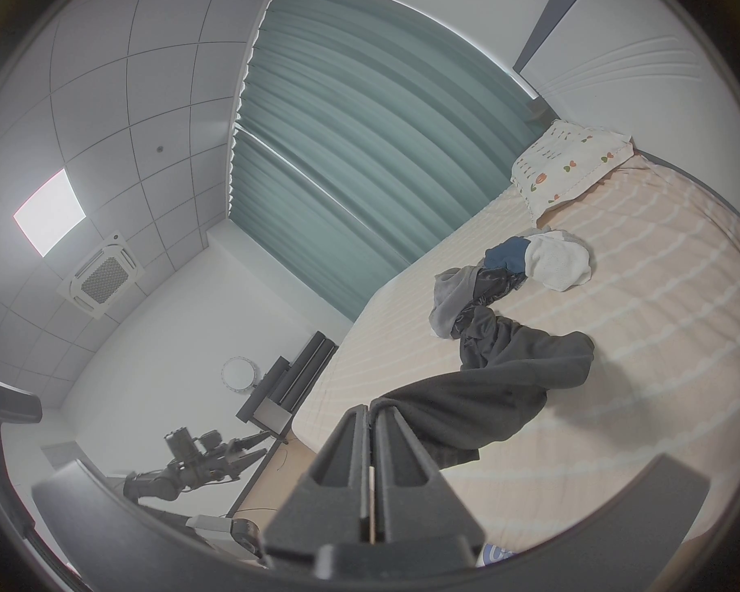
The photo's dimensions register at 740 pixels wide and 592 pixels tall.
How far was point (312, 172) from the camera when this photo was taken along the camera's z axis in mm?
1850

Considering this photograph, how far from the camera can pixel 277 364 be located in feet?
8.664

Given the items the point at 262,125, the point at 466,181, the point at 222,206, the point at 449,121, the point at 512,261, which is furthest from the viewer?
the point at 222,206

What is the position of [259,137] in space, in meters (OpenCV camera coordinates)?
(-1.166, -1.694, 1.749)

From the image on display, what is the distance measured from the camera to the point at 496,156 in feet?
3.805

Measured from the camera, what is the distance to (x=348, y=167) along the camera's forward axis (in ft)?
5.496

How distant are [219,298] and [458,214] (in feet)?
11.080

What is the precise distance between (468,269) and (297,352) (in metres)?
3.039

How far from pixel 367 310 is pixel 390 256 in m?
0.673

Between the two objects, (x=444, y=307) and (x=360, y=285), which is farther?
(x=360, y=285)

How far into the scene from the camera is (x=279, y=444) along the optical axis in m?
2.420

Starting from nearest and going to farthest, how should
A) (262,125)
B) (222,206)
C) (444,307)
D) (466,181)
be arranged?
(444,307) < (466,181) < (262,125) < (222,206)

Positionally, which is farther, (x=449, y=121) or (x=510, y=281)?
(x=449, y=121)

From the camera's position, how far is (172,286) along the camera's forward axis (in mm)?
2492

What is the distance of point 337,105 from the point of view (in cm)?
131.2

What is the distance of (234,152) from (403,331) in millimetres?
2861

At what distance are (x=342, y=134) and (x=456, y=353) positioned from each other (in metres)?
1.823

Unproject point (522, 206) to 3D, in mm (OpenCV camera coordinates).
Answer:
(651, -382, 738)

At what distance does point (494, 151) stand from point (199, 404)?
415.4 centimetres

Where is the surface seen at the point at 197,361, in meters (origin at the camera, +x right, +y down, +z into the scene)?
(-2.439, 0.932, 2.366)

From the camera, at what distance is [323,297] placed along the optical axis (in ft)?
10.765

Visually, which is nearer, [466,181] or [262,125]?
[466,181]

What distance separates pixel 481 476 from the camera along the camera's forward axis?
0.254 meters
